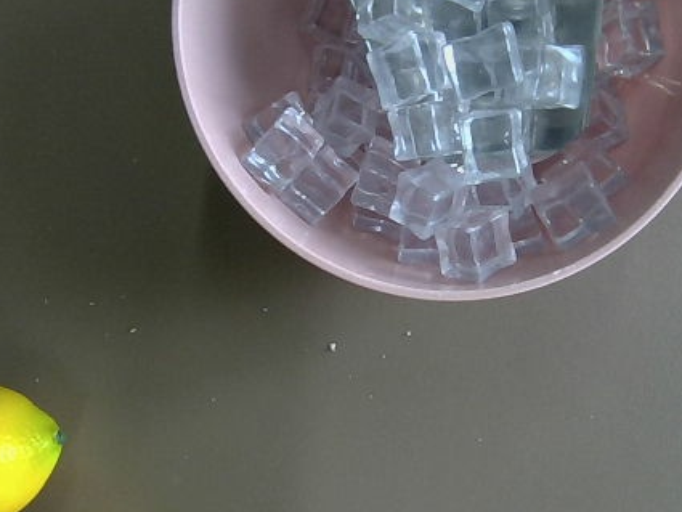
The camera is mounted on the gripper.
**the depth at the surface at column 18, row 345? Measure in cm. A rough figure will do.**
37

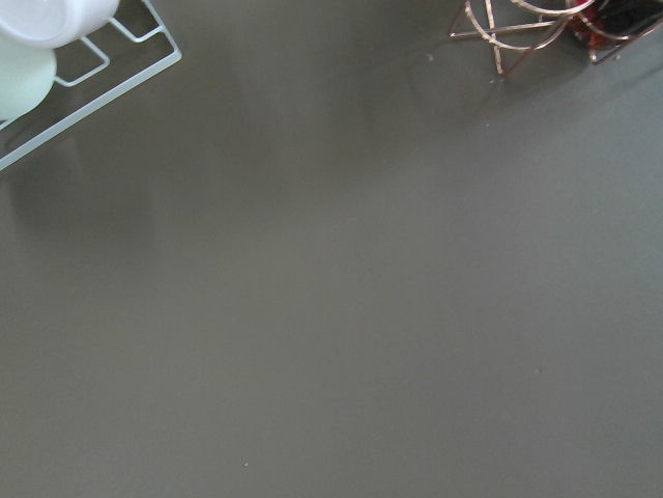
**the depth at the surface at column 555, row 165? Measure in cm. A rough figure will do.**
44

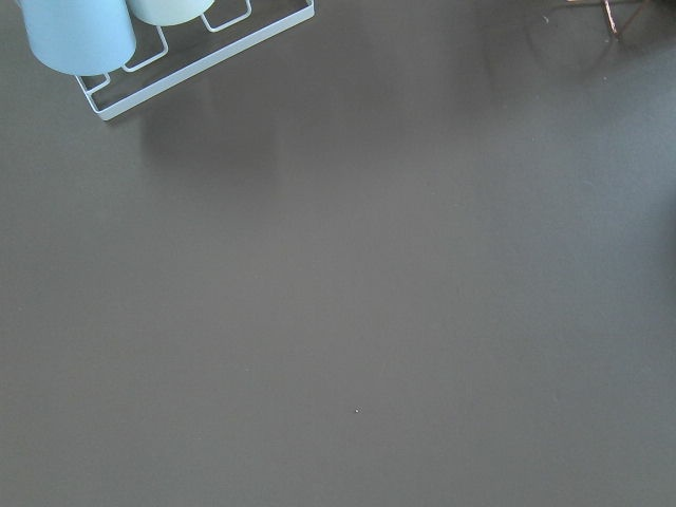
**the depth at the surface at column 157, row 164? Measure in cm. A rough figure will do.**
45

